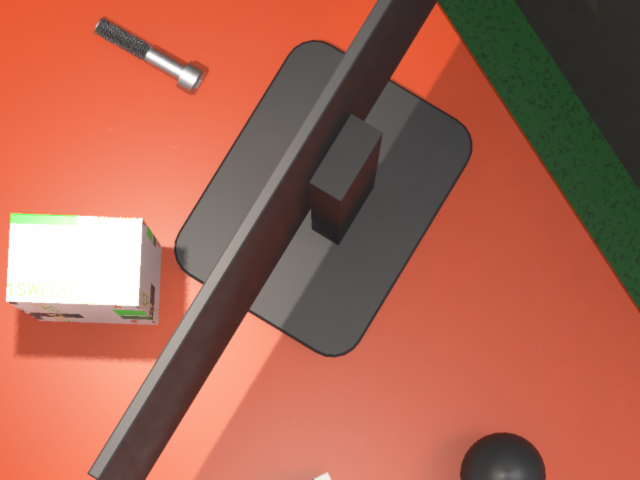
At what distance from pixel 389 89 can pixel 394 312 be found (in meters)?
0.180

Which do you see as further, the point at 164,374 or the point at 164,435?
the point at 164,435

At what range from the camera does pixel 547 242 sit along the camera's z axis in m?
1.738

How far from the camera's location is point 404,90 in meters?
1.742

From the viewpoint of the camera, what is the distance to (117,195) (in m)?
1.743

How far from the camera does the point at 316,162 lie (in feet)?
4.741

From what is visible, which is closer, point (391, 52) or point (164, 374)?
point (164, 374)

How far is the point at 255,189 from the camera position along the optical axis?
1733 mm

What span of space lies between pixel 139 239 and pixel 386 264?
253 mm

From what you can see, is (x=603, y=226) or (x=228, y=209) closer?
(x=228, y=209)

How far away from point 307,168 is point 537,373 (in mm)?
398

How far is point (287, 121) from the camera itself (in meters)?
1.740

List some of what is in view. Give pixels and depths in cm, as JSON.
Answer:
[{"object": "bolt", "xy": [153, 56], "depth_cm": 173.6}, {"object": "monitor", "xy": [329, 245], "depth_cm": 172.8}]

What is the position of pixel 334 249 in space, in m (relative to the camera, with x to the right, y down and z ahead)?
(0.012, 0.008, 1.728)

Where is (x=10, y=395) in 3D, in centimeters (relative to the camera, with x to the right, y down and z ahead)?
(-24.7, 12.4, 172.5)

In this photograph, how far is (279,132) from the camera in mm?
1739

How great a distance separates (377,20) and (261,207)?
0.134m

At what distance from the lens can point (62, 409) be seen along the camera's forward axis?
1724mm
